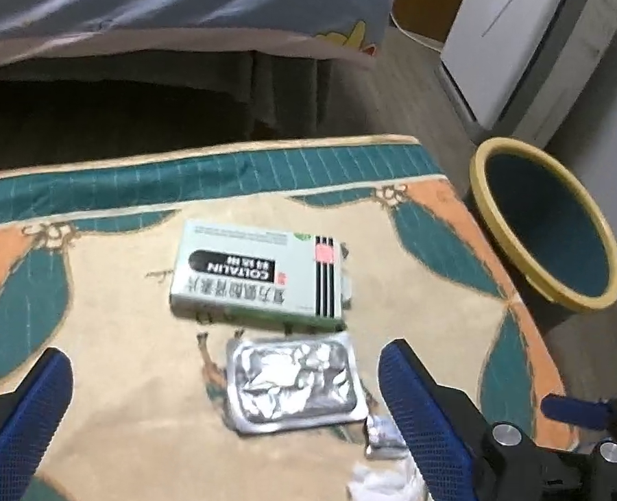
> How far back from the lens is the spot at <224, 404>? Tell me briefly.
Around 10.6 inches.
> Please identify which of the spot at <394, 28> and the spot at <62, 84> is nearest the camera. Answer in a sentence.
It's the spot at <62, 84>.
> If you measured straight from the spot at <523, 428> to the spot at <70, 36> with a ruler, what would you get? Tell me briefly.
Just about 26.5 inches.
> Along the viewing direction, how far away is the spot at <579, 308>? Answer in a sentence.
Its depth is about 15.2 inches.
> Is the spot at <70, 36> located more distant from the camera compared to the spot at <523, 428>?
Yes
